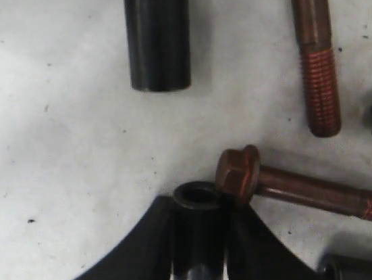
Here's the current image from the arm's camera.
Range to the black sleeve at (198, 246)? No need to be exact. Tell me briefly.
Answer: 105 millimetres, roughly.
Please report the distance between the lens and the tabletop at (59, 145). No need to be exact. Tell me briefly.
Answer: The tabletop at (59, 145) sits about 115 millimetres away.
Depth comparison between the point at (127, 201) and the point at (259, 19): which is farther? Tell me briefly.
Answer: The point at (127, 201) sits farther back.
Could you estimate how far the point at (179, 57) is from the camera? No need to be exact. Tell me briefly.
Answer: 92 millimetres.
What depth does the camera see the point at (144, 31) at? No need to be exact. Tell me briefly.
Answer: Its depth is about 88 millimetres.
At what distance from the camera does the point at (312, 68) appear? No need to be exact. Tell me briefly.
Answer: That's 96 millimetres.
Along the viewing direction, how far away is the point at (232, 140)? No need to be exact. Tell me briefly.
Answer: I'd say 111 millimetres.
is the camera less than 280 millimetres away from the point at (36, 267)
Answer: Yes.
